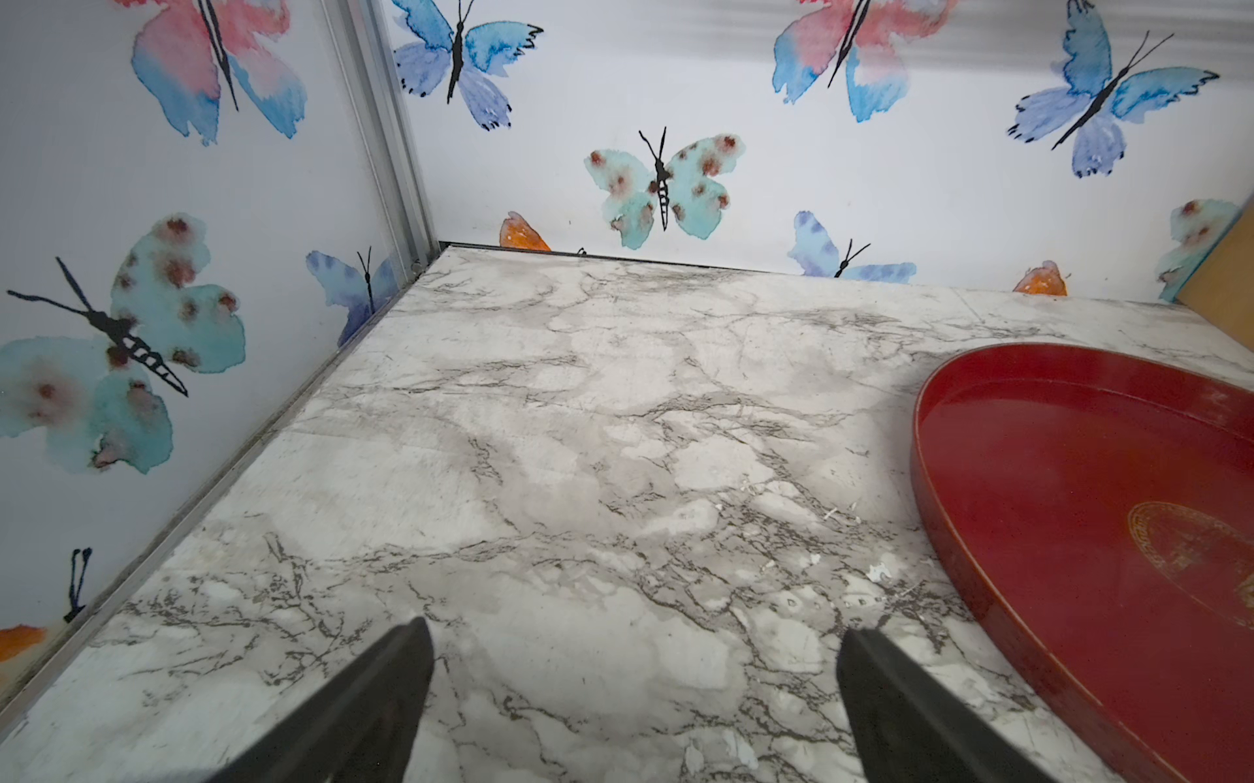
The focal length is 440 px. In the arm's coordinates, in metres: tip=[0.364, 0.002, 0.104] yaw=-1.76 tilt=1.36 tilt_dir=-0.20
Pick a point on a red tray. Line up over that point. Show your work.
Red tray: pixel (1081, 460)
Going straight down, the gripper lands at: (621, 776)
Offset right in the picture ≈ 0.281 m
Offset up in the picture ≈ 0.144 m
Picture right, in the arm's axes = (cos(yaw), sin(yaw)) = (cos(-1.76), sin(-1.76)) = (-0.188, -0.982)
Picture up, in the arm's axes = (-sin(yaw), cos(yaw)) = (0.982, -0.188)
Move = offset right * picture right + offset up * picture up = 0.281 * (-0.188, -0.982) + 0.144 * (0.982, -0.188) = (0.089, -0.303) m
Goal = tip + move = (0.364, 0.002) + (0.089, -0.303) = (0.453, -0.301) m
Length of the move = sqrt(0.089^2 + (-0.303)^2) = 0.316 m
Lined up before moving (within 0.02 m)? 0.316 >= 0.02, so no
